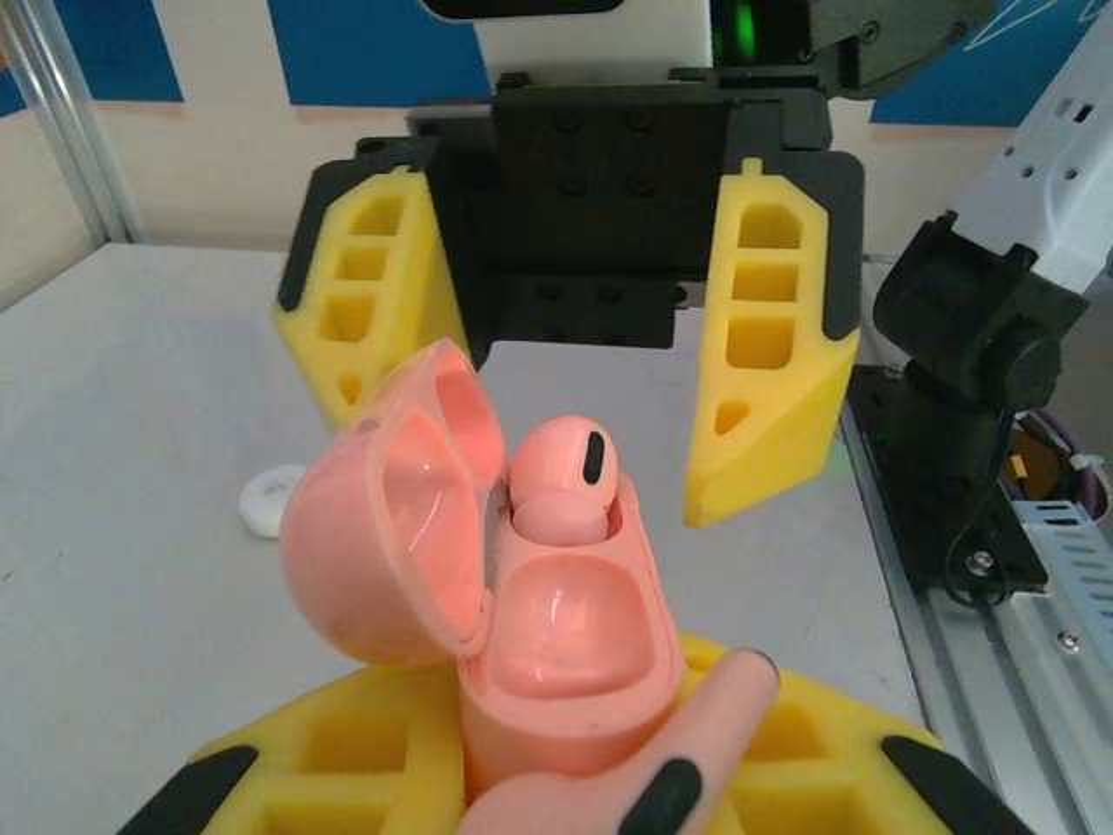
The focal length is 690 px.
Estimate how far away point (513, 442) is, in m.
0.458
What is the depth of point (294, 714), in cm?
6.8
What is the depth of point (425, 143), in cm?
15.1
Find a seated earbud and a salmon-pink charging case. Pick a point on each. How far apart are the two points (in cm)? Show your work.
Seated earbud: at (566, 465), depth ≈ 8.9 cm
Salmon-pink charging case: at (569, 656), depth ≈ 7.1 cm
Offset in the image plane ≈ 1.8 cm
Depth offset = 8.9 - 7.1 = 1.8 cm
Total distance = √(offset in the image plane² + depth offset²) = √(1.8² + 1.8²) = 2.5 cm
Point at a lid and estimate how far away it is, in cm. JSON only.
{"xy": [385, 561], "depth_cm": 5.4}
